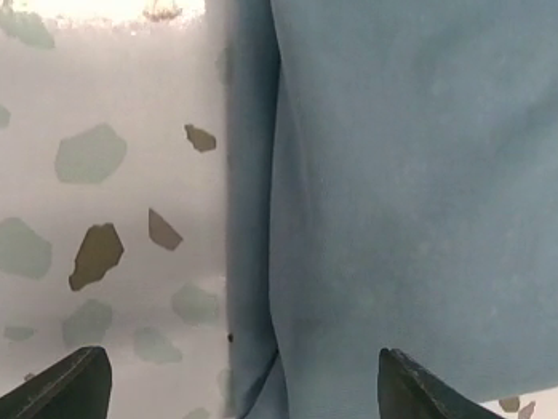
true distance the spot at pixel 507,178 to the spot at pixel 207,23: 10.2 cm
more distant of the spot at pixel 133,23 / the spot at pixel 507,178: The spot at pixel 507,178
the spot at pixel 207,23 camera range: 17.1 cm
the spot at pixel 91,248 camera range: 17.1 cm
